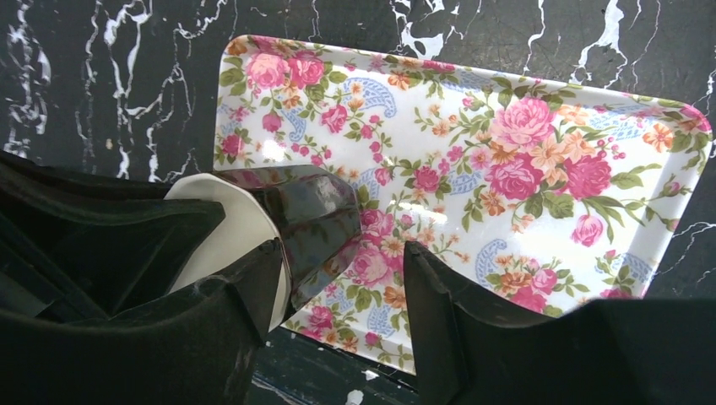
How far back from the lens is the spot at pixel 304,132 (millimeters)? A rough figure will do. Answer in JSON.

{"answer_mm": 265}

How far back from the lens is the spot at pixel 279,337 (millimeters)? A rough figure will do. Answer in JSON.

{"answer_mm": 325}

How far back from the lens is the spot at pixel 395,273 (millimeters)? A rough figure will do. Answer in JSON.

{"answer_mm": 268}

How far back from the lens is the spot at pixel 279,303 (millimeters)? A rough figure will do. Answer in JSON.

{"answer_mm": 154}

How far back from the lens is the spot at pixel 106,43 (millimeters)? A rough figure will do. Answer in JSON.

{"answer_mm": 305}

